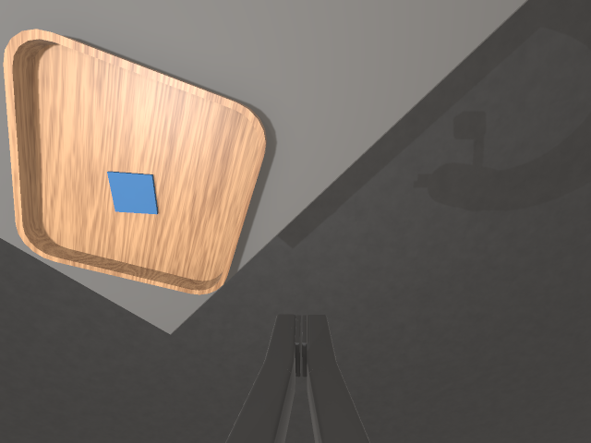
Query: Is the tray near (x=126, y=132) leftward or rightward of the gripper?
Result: Left for the tray near (x=126, y=132).
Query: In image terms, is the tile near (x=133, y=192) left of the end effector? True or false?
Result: True
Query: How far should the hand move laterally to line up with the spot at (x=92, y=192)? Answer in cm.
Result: That's 25.8cm to the left.
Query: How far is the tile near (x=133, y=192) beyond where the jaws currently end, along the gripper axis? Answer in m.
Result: About 0.194m, forward only.
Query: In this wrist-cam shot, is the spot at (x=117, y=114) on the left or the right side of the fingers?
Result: Pretty sure it's left.
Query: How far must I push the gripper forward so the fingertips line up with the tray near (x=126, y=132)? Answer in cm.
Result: Roughly 19.3cm.
